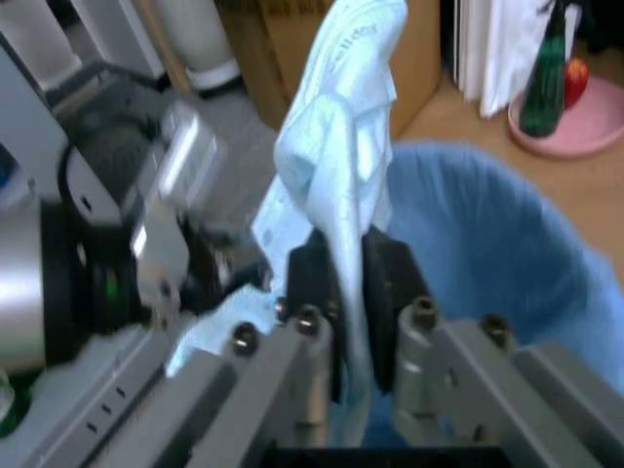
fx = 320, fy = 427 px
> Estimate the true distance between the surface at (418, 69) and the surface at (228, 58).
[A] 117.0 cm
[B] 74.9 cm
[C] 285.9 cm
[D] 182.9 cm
[B] 74.9 cm
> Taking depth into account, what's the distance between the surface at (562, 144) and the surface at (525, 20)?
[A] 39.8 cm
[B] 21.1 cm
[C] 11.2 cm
[B] 21.1 cm
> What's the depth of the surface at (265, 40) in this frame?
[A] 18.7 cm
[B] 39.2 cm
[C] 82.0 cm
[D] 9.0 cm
[C] 82.0 cm
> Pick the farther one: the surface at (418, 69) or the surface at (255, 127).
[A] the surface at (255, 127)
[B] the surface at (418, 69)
[A] the surface at (255, 127)
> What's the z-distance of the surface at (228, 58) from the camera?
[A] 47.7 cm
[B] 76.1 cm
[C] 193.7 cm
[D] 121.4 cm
[D] 121.4 cm
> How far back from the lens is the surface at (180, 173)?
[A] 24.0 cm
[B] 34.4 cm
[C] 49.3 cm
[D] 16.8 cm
[D] 16.8 cm
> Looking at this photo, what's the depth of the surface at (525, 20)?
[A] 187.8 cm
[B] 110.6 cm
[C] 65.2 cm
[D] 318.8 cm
[C] 65.2 cm
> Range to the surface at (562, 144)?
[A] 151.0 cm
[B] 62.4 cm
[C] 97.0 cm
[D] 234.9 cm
[B] 62.4 cm
